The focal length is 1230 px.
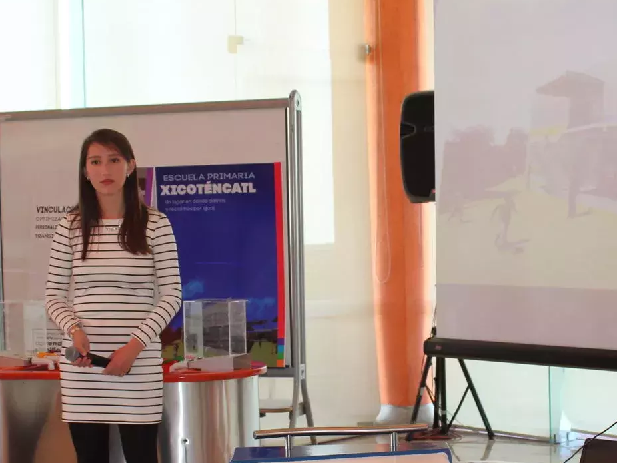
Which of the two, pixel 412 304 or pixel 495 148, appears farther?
pixel 412 304

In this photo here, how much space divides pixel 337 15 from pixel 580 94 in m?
3.72

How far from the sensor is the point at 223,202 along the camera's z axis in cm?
492

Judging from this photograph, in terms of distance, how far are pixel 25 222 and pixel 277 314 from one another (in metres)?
1.16

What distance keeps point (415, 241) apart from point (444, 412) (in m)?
1.10

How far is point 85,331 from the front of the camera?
374cm

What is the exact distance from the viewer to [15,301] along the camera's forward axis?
4.73 metres

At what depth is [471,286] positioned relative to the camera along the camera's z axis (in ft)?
14.9

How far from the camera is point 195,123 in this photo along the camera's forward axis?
16.4 feet

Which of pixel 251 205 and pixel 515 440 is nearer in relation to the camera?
pixel 251 205

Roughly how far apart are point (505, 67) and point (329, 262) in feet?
11.2

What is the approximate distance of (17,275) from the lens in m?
5.18

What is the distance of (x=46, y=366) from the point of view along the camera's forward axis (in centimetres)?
428

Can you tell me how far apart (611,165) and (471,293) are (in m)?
0.74

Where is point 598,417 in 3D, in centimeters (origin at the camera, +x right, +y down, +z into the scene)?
(174, 112, 725)

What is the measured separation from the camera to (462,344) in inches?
180

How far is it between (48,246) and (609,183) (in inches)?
90.8

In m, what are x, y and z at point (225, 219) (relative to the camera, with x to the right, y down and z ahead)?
(-0.33, -0.05, 4.92)

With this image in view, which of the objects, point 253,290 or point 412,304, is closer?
point 253,290

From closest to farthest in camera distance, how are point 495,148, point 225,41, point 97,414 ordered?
point 97,414
point 495,148
point 225,41

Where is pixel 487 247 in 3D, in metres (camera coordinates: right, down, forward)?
(0.66, 0.06, 4.48)

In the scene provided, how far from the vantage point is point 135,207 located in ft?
12.5

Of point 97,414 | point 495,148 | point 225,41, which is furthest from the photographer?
point 225,41
